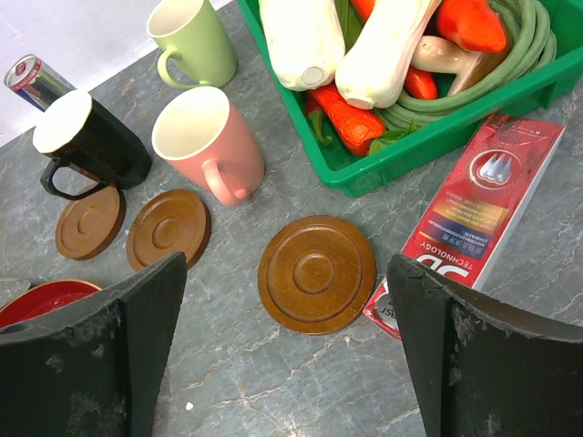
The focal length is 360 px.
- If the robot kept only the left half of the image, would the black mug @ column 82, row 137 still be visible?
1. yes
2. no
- 1. yes
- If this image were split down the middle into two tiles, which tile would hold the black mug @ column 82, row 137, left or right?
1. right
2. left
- 2. left
